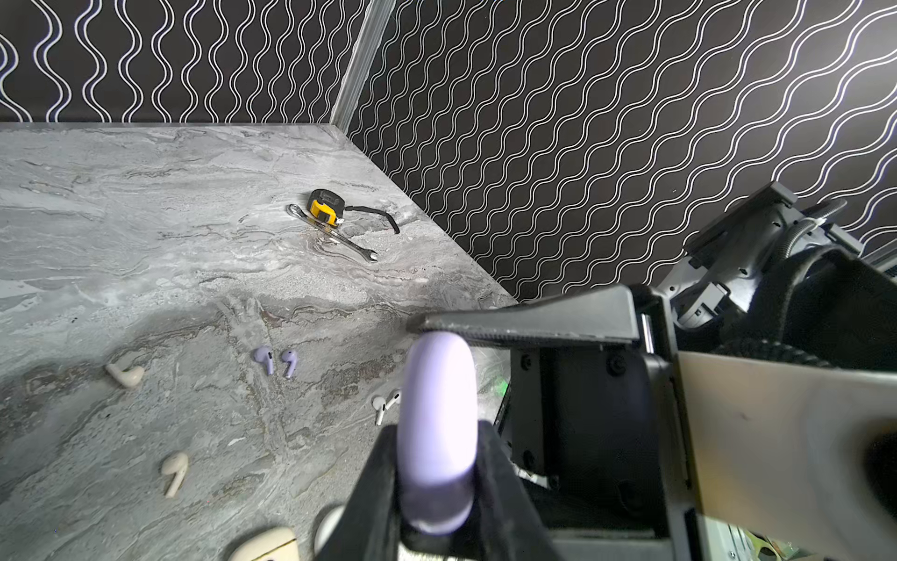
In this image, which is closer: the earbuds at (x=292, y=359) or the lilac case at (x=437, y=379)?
The lilac case.
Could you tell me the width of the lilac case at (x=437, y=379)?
About 2.0 cm.
